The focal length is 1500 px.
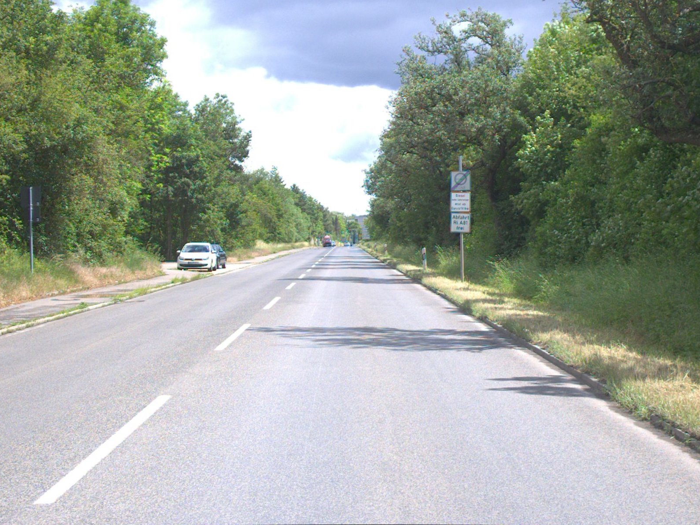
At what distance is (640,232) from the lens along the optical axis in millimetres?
36258

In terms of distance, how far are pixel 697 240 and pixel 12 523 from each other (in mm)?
22270

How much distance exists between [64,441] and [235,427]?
56.0 inches

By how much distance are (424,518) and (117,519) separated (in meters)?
1.66

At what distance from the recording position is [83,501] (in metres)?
8.58

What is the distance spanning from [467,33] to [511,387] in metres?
41.8

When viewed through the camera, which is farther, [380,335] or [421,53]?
[421,53]

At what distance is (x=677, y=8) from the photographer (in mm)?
21721

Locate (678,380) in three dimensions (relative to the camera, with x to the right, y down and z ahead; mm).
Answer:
(3126, 1118, 14247)

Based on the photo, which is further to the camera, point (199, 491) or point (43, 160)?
point (43, 160)

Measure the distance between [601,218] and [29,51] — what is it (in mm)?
17122

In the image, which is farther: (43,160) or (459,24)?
(459,24)

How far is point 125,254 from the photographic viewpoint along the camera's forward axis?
5991cm

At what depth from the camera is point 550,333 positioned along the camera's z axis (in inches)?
825

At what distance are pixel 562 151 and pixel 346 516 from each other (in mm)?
40794

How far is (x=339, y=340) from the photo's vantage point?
21.9 m

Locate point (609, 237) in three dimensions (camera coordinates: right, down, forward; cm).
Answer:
(669, -63, 3862)

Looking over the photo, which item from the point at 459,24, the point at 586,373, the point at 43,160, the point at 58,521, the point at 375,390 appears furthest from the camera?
the point at 459,24

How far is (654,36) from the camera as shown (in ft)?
78.0

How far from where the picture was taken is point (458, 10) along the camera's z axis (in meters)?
55.7

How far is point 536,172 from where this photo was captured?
5418 centimetres

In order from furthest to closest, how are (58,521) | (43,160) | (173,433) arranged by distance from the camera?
(43,160) > (173,433) > (58,521)

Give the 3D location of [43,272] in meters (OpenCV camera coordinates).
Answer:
(-8.76, 0.30, 42.97)
